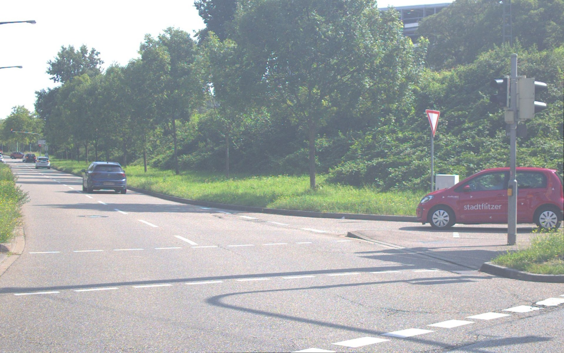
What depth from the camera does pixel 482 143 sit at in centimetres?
3472

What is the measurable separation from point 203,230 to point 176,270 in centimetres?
761

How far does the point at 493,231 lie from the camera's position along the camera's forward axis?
23.1m

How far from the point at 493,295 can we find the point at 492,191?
1171 cm

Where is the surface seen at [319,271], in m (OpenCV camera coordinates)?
(0.55, 1.38, 14.23)

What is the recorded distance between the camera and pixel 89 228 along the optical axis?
71.4ft

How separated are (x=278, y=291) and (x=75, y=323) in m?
3.14

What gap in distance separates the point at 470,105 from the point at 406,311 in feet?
96.3

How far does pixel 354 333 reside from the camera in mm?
9115

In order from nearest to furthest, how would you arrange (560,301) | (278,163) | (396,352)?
(396,352), (560,301), (278,163)

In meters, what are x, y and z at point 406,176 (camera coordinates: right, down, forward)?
(4.31, 0.13, 34.20)

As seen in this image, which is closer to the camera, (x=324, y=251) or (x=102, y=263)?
(x=102, y=263)

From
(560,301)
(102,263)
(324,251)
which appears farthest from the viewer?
(324,251)

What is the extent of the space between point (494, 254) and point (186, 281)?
627 centimetres

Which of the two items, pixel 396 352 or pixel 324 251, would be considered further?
pixel 324 251

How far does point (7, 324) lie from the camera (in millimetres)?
9348

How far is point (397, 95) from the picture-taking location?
35.8 meters

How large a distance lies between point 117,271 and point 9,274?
144cm

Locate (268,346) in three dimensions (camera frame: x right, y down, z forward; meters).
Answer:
(-0.09, 1.43, 8.38)

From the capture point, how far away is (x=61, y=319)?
382 inches

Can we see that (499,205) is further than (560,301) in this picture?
Yes

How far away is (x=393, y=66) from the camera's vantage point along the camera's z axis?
34499mm

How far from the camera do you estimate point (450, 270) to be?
14697 mm
